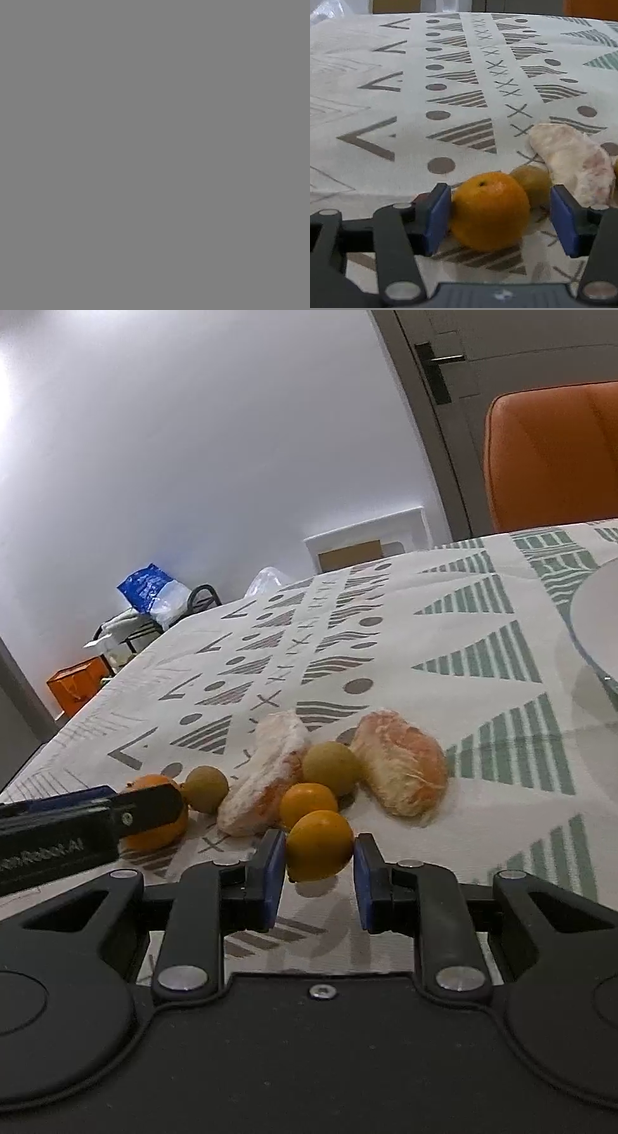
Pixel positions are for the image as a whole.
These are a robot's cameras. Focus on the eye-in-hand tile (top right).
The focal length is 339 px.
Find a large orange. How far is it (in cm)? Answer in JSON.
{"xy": [490, 208], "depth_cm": 15.4}
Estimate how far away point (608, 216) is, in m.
0.096
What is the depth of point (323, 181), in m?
0.189
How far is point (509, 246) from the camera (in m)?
0.167
